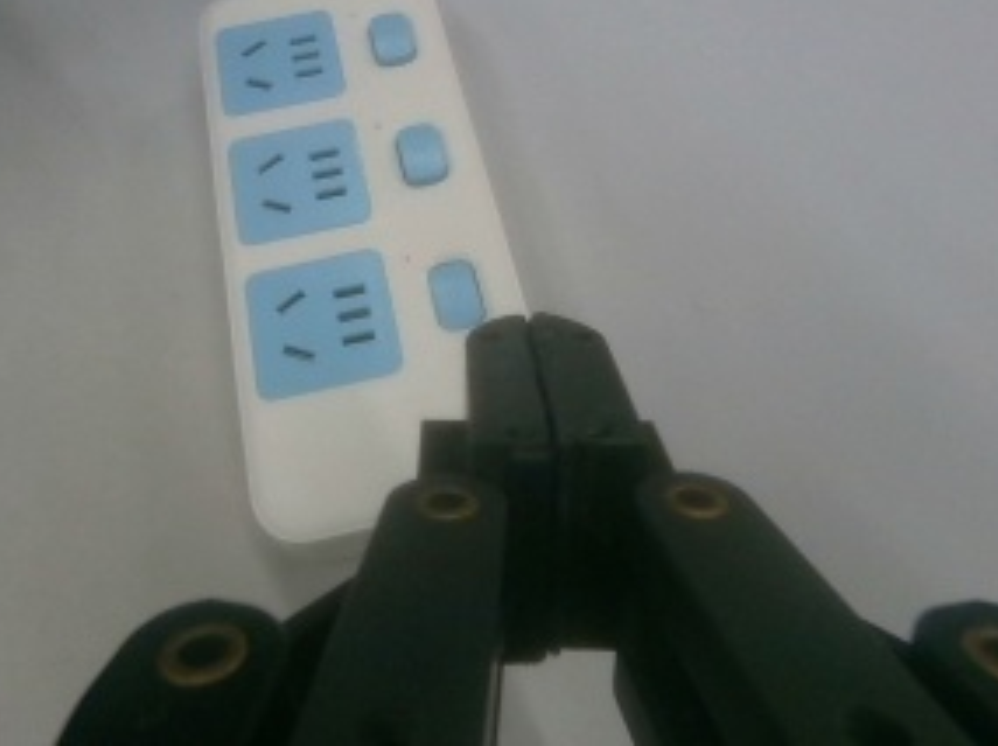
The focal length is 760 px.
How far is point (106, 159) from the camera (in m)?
0.239
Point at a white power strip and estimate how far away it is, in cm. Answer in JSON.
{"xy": [362, 229], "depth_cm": 19.2}
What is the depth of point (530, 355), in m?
0.107
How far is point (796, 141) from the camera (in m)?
0.236
